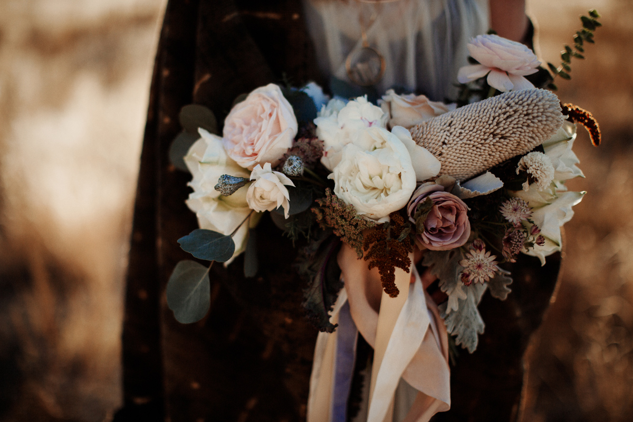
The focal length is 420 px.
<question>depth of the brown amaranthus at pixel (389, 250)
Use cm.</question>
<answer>about 39.1 centimeters</answer>
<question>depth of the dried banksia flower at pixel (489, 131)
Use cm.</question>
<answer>about 38.5 centimeters</answer>
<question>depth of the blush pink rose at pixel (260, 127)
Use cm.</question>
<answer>about 44.1 centimeters</answer>
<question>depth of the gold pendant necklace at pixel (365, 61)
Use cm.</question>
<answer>about 56.0 centimeters</answer>
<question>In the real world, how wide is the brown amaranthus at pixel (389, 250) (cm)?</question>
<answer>about 4.5 centimeters</answer>
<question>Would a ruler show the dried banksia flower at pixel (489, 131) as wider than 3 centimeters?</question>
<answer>yes</answer>
